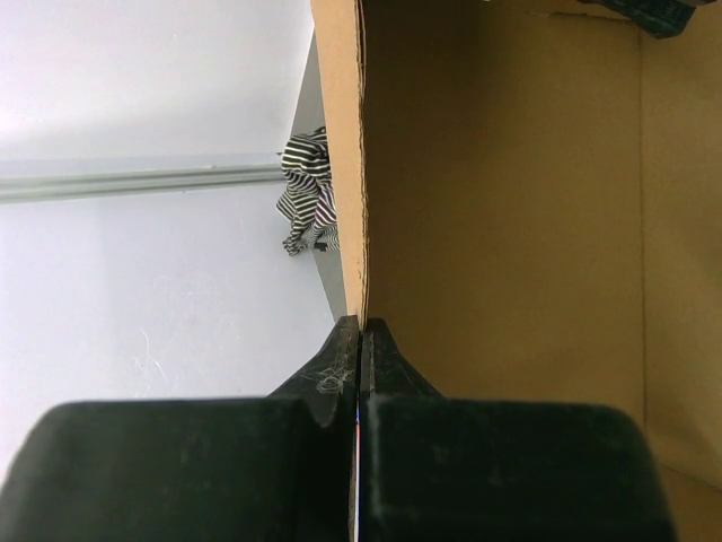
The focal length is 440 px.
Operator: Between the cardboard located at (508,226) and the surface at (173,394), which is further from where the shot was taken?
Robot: surface at (173,394)
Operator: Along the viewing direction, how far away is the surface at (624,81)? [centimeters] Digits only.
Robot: 20.8
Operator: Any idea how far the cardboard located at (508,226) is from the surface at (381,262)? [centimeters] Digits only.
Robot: 6.2
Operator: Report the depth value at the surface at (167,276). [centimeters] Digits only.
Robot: 76.4
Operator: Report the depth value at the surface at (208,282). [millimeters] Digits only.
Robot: 781
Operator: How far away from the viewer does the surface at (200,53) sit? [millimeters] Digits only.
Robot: 652
